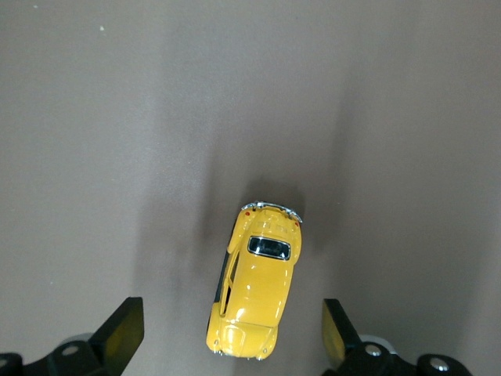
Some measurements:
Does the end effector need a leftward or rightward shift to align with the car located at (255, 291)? right
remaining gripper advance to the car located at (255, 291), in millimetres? approximately 17mm
